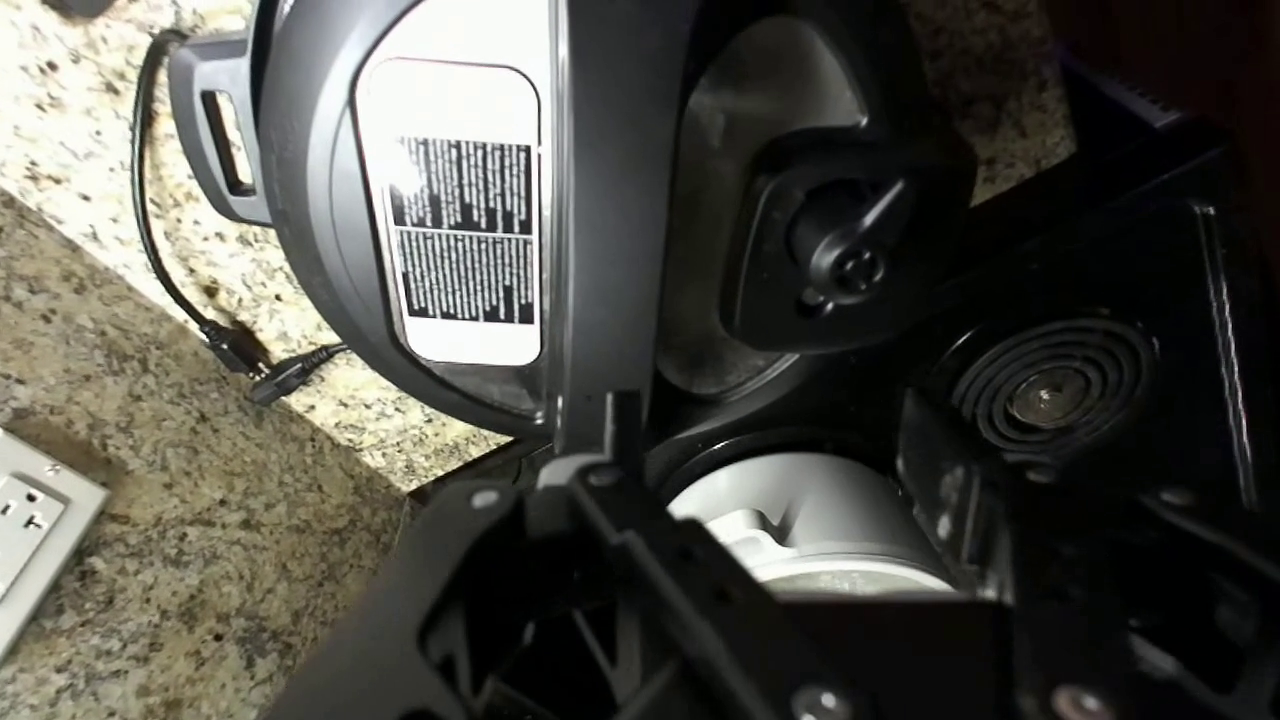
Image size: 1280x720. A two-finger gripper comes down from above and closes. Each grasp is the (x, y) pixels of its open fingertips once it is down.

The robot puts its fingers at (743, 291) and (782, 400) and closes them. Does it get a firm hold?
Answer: No

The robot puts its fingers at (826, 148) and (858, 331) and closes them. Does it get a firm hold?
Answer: Yes

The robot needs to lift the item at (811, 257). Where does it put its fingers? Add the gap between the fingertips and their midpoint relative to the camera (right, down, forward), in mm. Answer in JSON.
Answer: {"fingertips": [[839, 172], [868, 308]], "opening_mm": 48, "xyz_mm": [62, -35, 218]}

